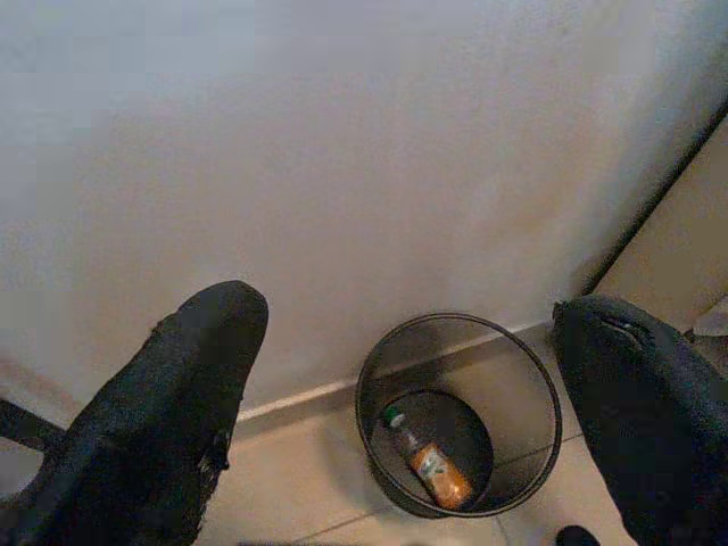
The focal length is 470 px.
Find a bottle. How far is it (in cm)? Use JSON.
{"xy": [436, 471], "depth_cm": 69.1}
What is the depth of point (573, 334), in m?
0.093
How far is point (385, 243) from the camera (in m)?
0.472
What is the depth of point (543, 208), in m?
0.521
